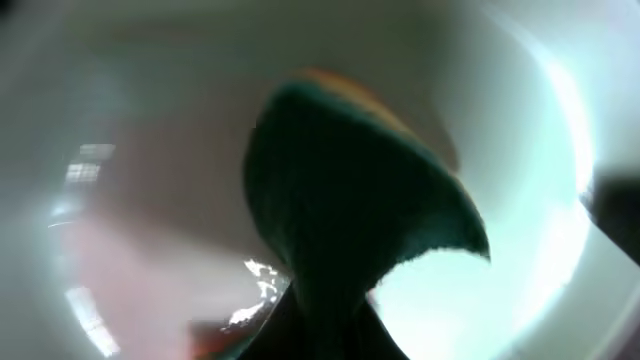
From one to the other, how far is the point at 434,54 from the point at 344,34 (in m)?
0.023

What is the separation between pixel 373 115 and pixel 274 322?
0.178ft

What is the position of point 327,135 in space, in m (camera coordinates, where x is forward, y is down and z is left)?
(0.083, -0.012, -0.001)

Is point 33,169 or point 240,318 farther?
point 240,318

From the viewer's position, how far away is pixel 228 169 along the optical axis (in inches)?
3.37

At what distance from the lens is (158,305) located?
9.8 cm

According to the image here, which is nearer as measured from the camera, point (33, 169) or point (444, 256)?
point (33, 169)

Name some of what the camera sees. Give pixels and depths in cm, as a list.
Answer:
- pale plate (529, 209): 10.2 cm
- sponge (349, 200): 8.3 cm

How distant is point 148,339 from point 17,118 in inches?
2.85

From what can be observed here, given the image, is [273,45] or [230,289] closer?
[273,45]

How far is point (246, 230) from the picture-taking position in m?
0.093

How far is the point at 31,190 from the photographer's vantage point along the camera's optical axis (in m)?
0.080

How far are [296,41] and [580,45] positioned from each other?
0.077m

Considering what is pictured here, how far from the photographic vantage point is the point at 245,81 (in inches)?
3.08

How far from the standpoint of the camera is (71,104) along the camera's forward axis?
78 mm

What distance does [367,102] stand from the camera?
83mm

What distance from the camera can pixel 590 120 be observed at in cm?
9.6

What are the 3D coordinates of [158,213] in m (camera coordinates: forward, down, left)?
(0.088, 0.009, 0.045)
